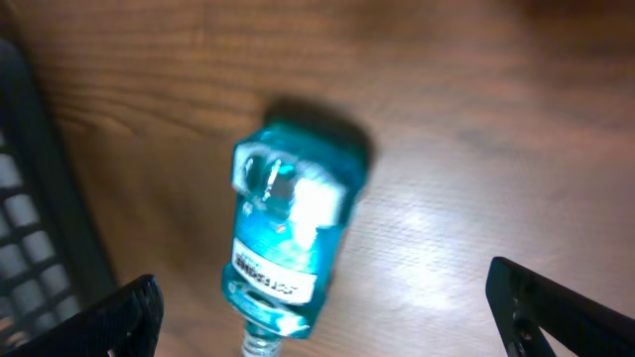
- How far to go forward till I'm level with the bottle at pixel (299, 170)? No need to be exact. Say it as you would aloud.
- Eight centimetres.
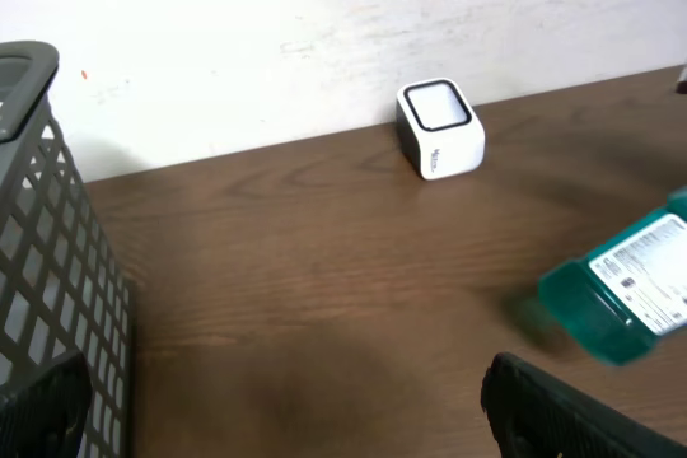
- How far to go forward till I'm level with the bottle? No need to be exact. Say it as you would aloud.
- Sixteen centimetres.
